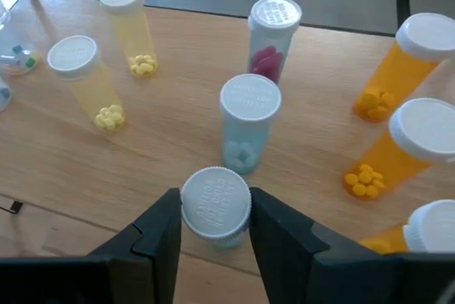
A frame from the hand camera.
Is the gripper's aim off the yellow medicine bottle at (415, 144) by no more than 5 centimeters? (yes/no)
no
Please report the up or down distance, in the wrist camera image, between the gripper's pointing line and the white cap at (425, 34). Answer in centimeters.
up by 6.3 centimeters
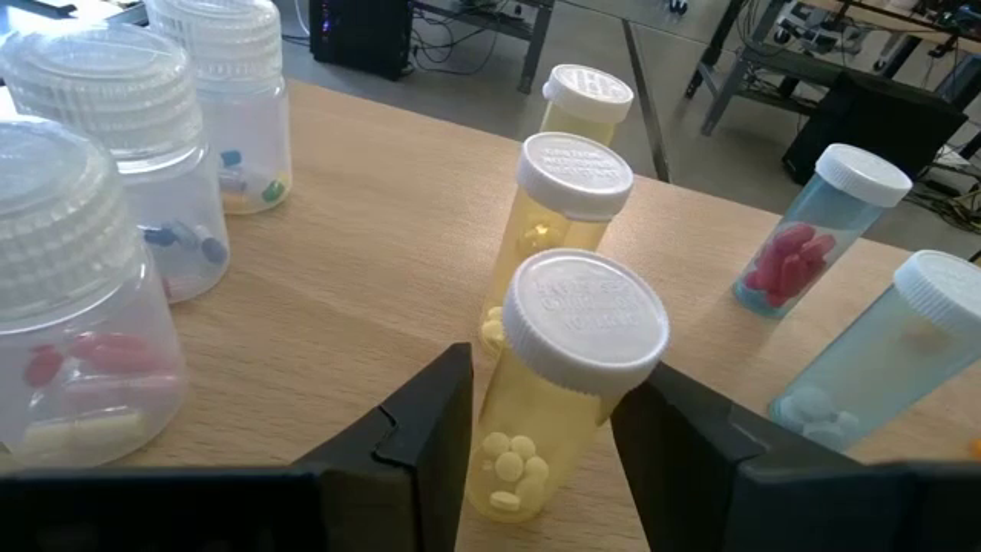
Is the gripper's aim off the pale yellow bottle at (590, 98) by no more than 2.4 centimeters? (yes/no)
no
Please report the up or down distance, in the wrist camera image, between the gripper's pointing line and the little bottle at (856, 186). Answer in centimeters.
up by 2.8 centimeters
